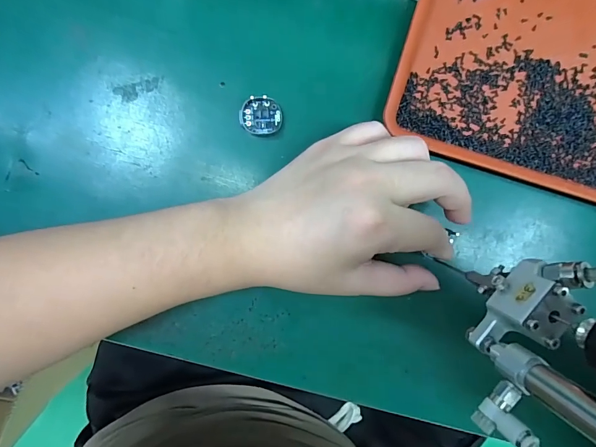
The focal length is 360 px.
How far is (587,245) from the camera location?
272mm

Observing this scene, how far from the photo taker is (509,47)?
25.7 cm

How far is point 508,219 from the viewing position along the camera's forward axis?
0.886ft

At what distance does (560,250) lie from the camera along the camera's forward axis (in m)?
0.27

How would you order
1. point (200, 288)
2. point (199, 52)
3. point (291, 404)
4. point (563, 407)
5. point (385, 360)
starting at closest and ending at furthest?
1. point (563, 407)
2. point (200, 288)
3. point (199, 52)
4. point (385, 360)
5. point (291, 404)

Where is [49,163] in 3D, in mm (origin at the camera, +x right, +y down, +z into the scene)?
(-174, -42, 253)

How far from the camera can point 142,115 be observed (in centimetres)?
25.2

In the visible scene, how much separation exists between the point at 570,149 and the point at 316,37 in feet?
0.66

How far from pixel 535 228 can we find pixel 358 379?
17.6 cm

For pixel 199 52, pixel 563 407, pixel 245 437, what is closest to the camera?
pixel 563 407

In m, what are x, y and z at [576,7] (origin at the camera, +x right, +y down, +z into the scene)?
(0.196, -0.152, 0.255)

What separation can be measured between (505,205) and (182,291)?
0.766 feet

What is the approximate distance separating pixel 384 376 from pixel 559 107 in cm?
23.6

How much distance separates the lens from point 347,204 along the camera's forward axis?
0.19 meters

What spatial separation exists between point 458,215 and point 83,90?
0.864ft

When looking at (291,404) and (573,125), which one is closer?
(573,125)

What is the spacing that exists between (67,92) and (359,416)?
1.262 feet

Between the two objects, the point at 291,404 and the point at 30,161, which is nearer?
the point at 30,161

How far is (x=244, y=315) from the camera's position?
0.27 meters

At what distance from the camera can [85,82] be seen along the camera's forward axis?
252 mm

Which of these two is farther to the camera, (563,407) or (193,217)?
(193,217)

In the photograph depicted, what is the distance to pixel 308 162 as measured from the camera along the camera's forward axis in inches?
8.60

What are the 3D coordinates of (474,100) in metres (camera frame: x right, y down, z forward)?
(0.126, -0.088, 0.259)
